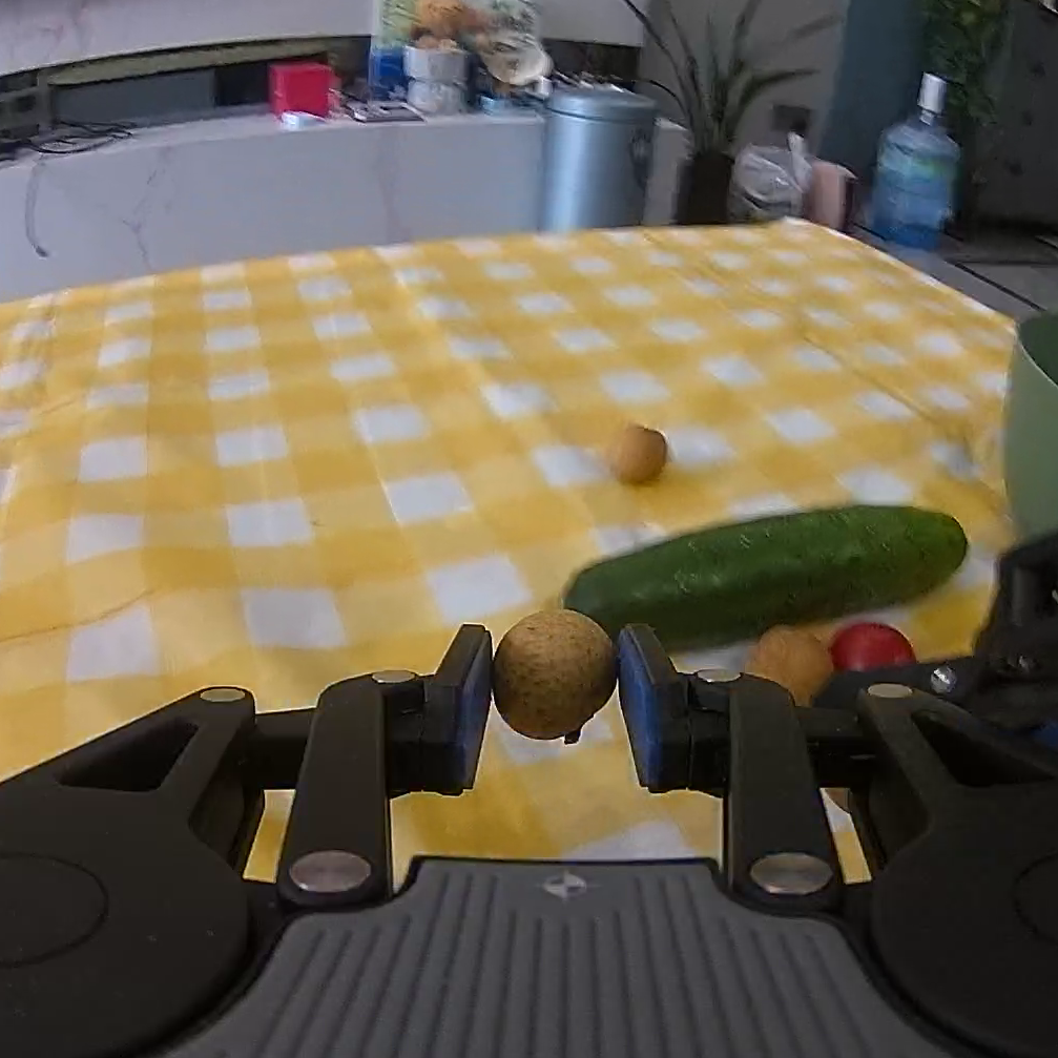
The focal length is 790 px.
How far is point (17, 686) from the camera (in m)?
0.191
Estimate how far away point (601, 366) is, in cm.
40.6
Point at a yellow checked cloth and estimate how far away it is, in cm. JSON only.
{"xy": [2, 532], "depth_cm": 24.7}
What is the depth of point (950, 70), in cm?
223.7
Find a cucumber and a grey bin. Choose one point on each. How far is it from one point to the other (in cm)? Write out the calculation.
Cucumber: pixel (726, 583), depth ≈ 22.9 cm
Grey bin: pixel (598, 142), depth ≈ 153.3 cm
Gap in the image plane ≈ 68.3 cm
Depth gap = 153.3 - 22.9 = 130.4 cm
Total distance = sqrt(gap in the image plane^2 + depth gap^2) = sqrt(68.3^2 + 130.4^2) = 147.2 cm
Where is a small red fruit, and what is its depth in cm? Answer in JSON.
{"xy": [861, 645], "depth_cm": 22.0}
